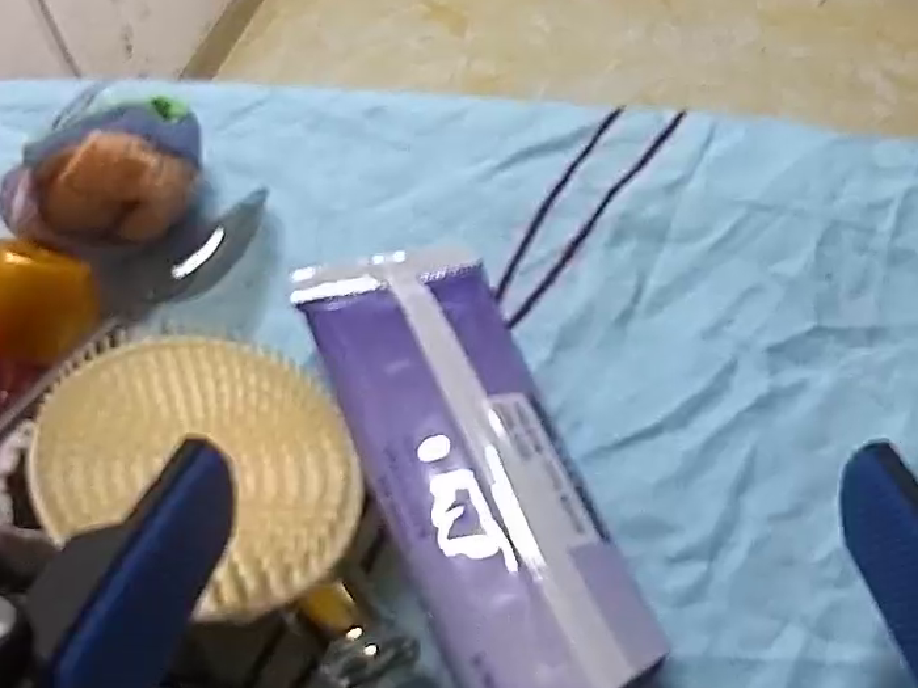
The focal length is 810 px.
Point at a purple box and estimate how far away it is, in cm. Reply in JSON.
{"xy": [485, 518], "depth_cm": 12.0}
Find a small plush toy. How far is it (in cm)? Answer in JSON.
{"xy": [118, 191], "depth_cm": 19.3}
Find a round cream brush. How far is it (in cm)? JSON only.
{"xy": [155, 399], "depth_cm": 14.3}
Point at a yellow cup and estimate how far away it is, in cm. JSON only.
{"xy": [28, 299], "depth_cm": 16.8}
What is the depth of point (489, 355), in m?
0.150
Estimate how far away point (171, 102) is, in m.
0.224
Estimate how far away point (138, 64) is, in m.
1.452
